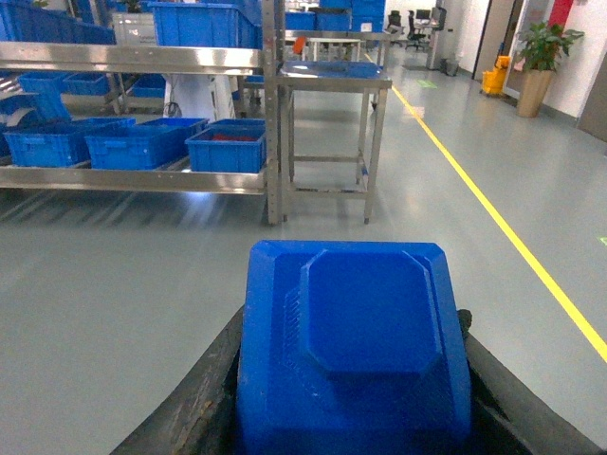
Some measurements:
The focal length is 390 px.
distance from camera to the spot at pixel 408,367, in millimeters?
about 63 millimeters
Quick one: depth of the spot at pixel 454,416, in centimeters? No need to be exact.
about 6 centimeters
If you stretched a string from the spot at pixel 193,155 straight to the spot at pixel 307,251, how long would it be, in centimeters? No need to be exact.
about 189 centimeters
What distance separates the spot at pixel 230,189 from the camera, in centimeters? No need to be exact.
about 187 centimeters
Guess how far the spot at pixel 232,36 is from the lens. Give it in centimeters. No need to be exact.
about 154 centimeters
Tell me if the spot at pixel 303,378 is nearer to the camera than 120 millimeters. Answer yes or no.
yes
